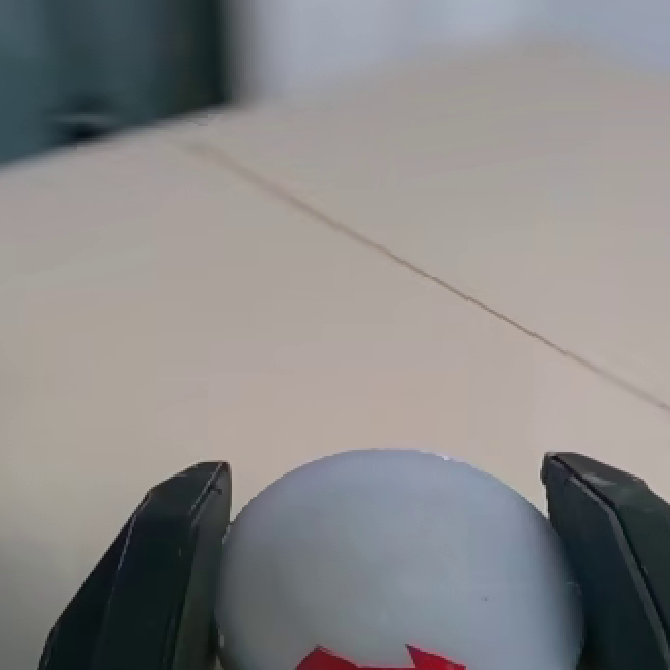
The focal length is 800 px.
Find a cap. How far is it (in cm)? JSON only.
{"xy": [398, 611], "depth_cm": 10.4}
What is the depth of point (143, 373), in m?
0.513
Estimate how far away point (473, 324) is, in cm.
56.4
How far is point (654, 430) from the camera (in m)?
0.479
